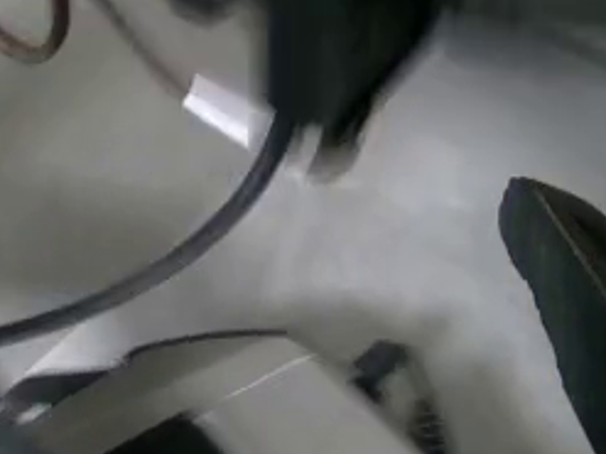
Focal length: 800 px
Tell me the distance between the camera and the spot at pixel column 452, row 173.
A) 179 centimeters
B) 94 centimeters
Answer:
B
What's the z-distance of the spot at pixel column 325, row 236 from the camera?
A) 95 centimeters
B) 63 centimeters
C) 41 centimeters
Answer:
A
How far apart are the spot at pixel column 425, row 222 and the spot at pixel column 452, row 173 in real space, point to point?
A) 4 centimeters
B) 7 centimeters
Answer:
B
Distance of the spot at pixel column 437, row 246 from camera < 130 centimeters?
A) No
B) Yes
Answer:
B
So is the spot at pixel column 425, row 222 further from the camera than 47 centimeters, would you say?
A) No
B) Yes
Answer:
B
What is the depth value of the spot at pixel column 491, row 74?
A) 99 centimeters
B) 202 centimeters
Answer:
A
